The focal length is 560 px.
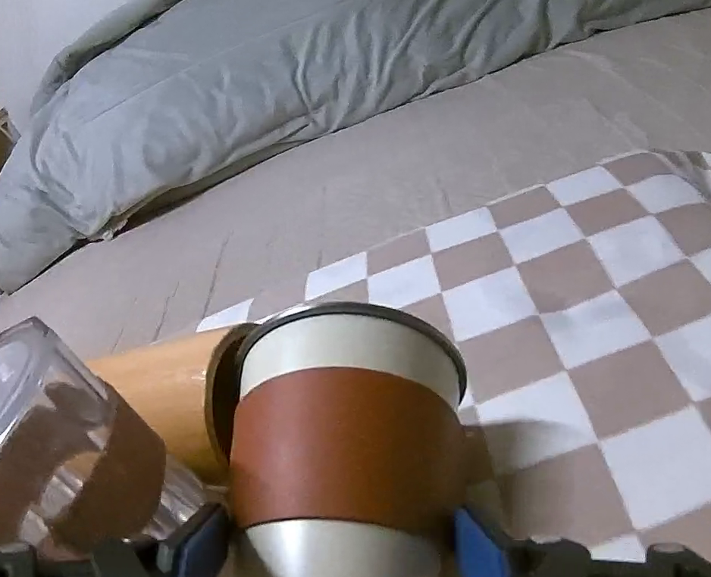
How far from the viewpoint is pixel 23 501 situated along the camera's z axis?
0.368 feet

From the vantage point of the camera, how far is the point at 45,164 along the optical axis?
86.2 cm

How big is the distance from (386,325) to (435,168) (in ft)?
1.608

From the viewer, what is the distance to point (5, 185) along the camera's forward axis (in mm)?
884

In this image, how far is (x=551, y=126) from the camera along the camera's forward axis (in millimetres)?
573

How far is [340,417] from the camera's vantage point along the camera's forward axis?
123 mm

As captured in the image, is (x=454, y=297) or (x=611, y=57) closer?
(x=454, y=297)

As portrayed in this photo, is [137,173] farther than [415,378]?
Yes

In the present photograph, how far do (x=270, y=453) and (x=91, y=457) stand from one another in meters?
0.049

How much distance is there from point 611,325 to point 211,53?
2.672 ft

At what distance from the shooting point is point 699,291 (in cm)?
21.0

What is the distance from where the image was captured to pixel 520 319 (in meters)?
0.243

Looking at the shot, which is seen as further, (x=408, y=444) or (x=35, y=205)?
(x=35, y=205)

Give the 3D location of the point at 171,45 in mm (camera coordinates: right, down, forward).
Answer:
(-311, -431, 879)

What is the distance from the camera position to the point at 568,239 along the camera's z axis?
0.889 ft

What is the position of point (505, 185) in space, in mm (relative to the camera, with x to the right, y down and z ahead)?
(140, -99, 511)

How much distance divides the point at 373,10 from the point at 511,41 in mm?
212

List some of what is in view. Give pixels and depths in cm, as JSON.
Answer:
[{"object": "brown sleeve", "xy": [344, 455], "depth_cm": 11.8}]
